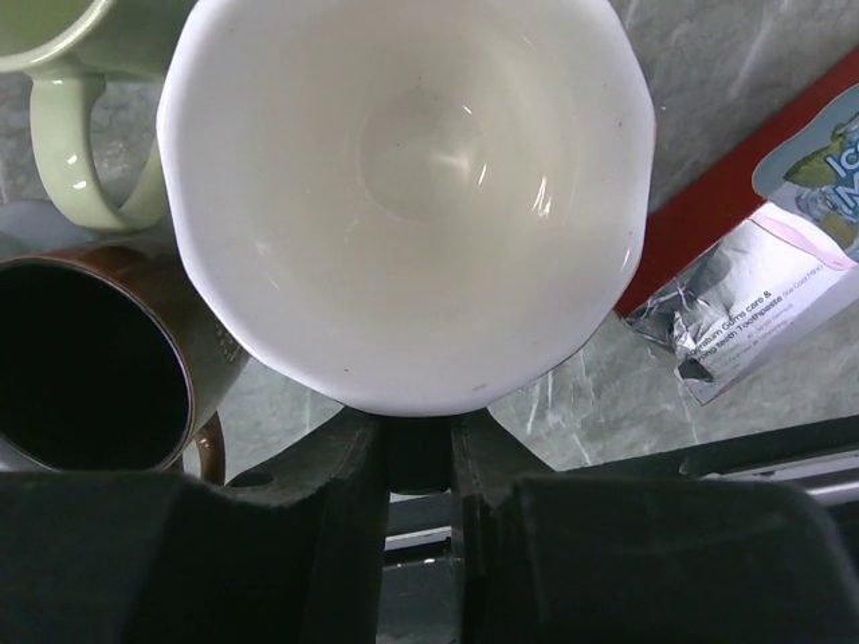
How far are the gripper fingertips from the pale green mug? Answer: 11.1 cm.
